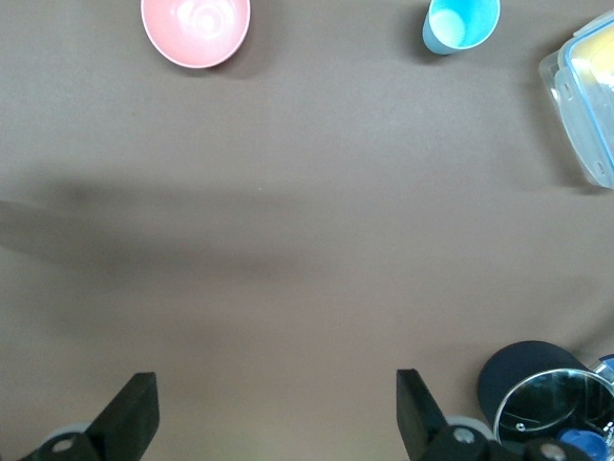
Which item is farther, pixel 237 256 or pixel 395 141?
pixel 237 256

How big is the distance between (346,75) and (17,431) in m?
0.802

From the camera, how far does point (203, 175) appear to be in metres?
0.580

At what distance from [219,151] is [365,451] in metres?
0.532

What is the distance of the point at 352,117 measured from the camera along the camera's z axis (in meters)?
0.551

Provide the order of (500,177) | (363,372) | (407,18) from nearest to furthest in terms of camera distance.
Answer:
1. (407,18)
2. (500,177)
3. (363,372)

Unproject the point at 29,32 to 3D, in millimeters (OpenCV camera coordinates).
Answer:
(-381, -273, 550)

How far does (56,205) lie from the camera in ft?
1.978

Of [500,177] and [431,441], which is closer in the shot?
[431,441]

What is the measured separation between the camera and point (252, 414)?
0.664 meters

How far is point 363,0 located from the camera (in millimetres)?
519

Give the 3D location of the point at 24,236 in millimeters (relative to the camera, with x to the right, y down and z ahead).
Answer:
(-434, 10, 617)

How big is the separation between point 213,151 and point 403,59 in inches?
11.26

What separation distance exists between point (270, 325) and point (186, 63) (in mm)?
389

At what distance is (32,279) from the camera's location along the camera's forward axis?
2.077 feet

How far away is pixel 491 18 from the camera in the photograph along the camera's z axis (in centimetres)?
46.0

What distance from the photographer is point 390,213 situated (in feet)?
1.894

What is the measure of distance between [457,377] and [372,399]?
0.449ft

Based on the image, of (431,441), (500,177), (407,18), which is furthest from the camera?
(500,177)

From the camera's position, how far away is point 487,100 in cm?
53.7

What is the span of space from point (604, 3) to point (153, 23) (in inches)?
22.37

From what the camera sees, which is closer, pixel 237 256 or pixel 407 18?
pixel 407 18

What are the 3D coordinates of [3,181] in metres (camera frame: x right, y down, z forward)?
(-0.453, -0.074, 0.599)
